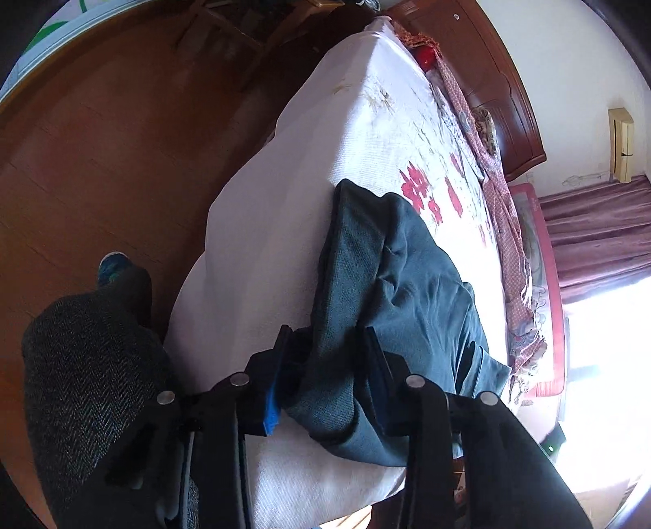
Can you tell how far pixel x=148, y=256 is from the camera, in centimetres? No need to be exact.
50 centimetres.
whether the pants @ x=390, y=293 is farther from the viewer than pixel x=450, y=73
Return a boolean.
False
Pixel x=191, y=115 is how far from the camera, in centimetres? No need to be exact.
60 centimetres.
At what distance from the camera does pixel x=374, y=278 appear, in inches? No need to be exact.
5 inches.
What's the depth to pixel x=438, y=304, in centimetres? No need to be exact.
22 centimetres.
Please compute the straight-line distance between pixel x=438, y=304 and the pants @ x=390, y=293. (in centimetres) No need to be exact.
11 centimetres.
